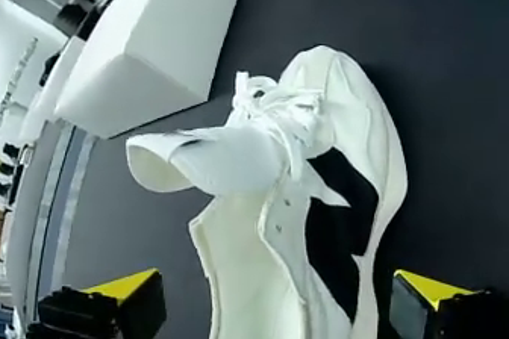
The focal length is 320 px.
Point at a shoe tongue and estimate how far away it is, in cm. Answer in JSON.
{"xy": [223, 159], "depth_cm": 14.5}
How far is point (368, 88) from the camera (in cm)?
23.1
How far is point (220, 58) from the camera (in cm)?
45.3
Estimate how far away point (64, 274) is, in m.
0.610
